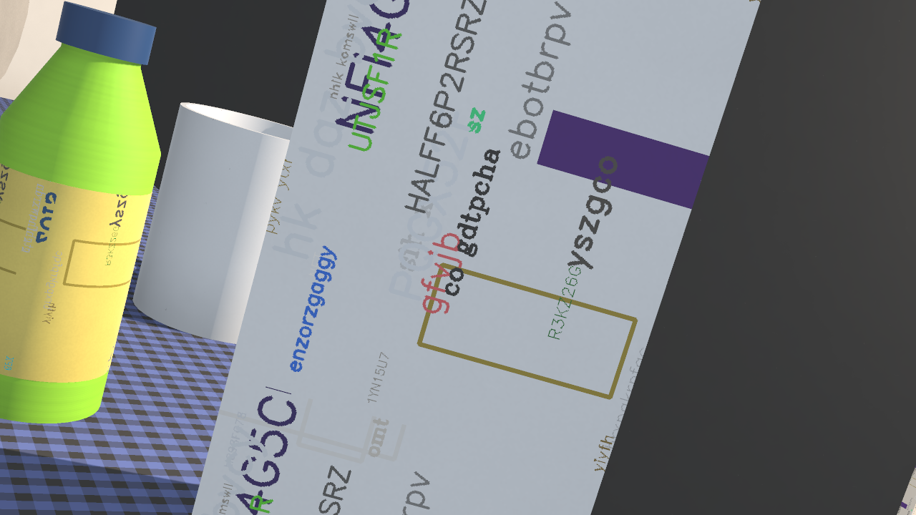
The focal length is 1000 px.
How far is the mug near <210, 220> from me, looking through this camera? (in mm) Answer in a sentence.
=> Measured from the camera, the mug near <210, 220> is 470 mm away.
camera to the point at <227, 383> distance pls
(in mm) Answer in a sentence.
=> Measured from the camera, the point at <227, 383> is 163 mm away.
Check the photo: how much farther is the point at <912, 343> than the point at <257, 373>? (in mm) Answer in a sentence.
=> Along the viewing axis, the point at <912, 343> lies beyond the point at <257, 373> by 2224 mm.
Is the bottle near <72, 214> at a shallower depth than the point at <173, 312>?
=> Yes.
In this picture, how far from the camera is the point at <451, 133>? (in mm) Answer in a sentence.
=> The range from the camera to the point at <451, 133> is 157 mm.
